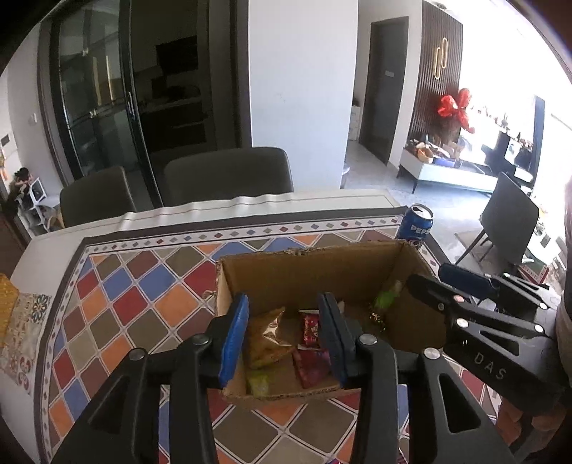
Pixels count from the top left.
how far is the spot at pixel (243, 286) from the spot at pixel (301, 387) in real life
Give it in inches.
6.2 inches
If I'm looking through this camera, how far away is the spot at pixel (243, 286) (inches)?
10.0 inches
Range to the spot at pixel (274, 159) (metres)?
0.570 metres
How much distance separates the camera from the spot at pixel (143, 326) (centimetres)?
29.9 centimetres
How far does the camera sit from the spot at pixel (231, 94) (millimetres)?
1042 millimetres
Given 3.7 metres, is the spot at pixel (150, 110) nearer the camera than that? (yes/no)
yes
